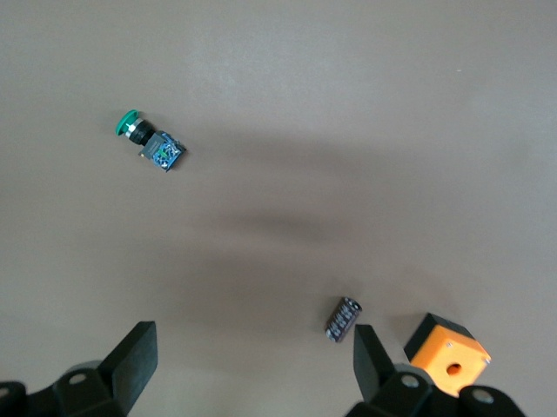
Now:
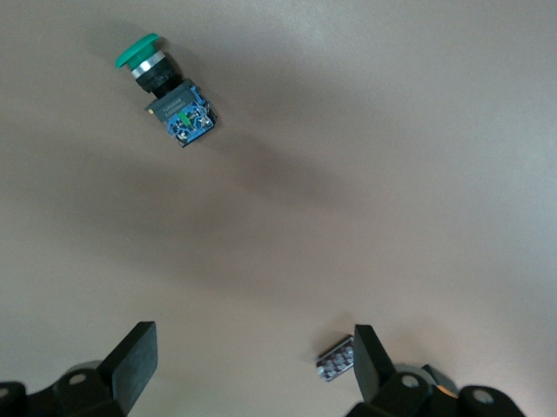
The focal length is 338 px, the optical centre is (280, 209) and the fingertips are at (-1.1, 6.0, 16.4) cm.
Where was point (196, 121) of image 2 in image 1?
[169, 152]
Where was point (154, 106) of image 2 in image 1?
[143, 151]
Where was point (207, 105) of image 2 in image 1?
[176, 142]
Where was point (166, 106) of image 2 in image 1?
[149, 148]
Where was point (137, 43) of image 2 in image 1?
[124, 117]
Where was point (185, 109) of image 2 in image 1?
[161, 147]
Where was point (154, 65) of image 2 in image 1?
[136, 126]
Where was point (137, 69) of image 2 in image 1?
[127, 132]
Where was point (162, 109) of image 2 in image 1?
[147, 151]
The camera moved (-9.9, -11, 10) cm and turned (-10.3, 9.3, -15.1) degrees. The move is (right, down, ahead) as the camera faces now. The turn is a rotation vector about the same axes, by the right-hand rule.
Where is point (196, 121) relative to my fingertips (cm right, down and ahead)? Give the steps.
In image 1: (169, 152)
Lens distortion: small
With the camera's turn undone = (169, 152) rotated by (10.3, -9.3, 15.1) degrees = (126, 42)
Shift in y = 42 - 121 = -79 px
Pixels from centre = 42 - 209 = -167 px
Depth = (focal length * move down - pixels from centre * move ahead) / shift = (338 * (-11) - (-167) * 10) / (-79) = (-3718 - (-1670)) / (-79) = -2048 / (-79) = 25.9 cm
Right of the camera = (x - centre x) * depth / focal length = (196 - 280) * 25.9 / 338 = -6.4 cm
Down from the camera = (y - centre y) * depth / focal length = (121 - 209) * 25.9 / 338 = -6.7 cm
From the fingertips = (right, down, depth) - fingertips = (-6.4, -6.7, 25.9) - (-1.1, 6.0, 16.4) = (-5.3, -12.7, 9.5) cm
Between the fingers? no
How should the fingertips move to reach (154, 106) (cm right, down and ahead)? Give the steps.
In image 1: (143, 151)
Lens distortion: small
With the camera's turn undone = (143, 151) rotated by (10.3, -9.3, 15.1) degrees = (96, 31)
Shift in y = 31 - 106 = -75 px
Pixels from centre = 31 - 209 = -178 px
Depth = (focal length * move down - pixels from centre * move ahead) / shift = (338 * (-11) - (-178) * 10) / (-75) = (-3718 - (-1780)) / (-75) = -1938 / (-75) = 25.8 cm
Right of the camera = (x - centre x) * depth / focal length = (154 - 280) * 25.8 / 338 = -9.6 cm
Down from the camera = (y - centre y) * depth / focal length = (106 - 209) * 25.8 / 338 = -7.9 cm
From the fingertips = (right, down, depth) - fingertips = (-9.6, -7.9, 25.8) - (-1.1, 6.0, 16.4) = (-8.5, -13.9, 9.4) cm
Between the fingers? no
